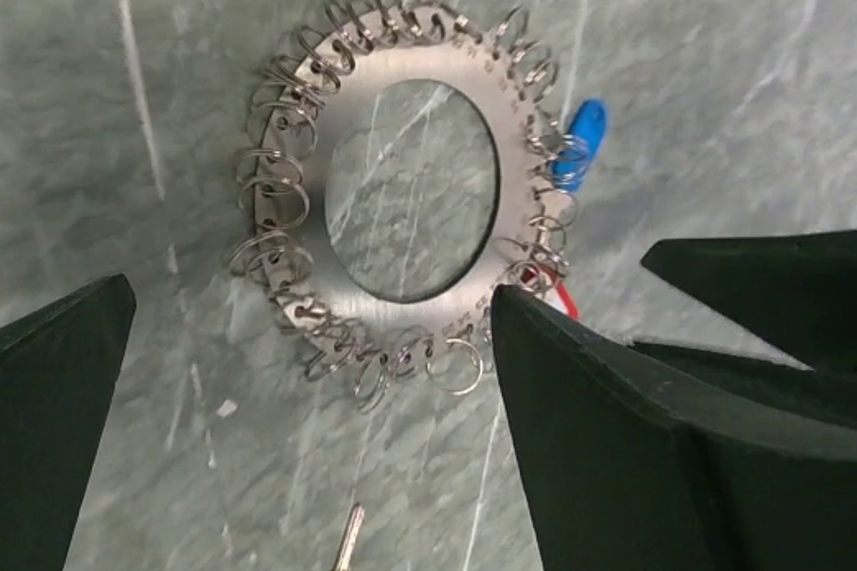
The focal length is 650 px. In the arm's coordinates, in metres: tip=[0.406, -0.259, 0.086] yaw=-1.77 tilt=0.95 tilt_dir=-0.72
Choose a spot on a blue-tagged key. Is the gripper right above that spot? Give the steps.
Blue-tagged key: pixel (586, 130)
Spot straight below the gripper: (194, 252)
Offset right in the image ≈ 0.189 m
Offset up in the image ≈ 0.043 m
Image right, in the arm's axes = (cos(yaw), sin(yaw)) = (cos(-1.77), sin(-1.77)) = (-0.198, -0.980)
Image up, in the arm's axes = (-sin(yaw), cos(yaw)) = (0.980, -0.198)
Move = offset right × image right + offset up × image up = 0.189 × (-0.198, -0.980) + 0.043 × (0.980, -0.198) = (0.005, -0.194) m
New position = tip + move = (0.406, -0.259) + (0.005, -0.194) = (0.411, -0.453) m
Distance to move = √(0.005² + (-0.194)²) = 0.194 m
Lined up (within 0.02 m)? 0.194 ≥ 0.02, so no
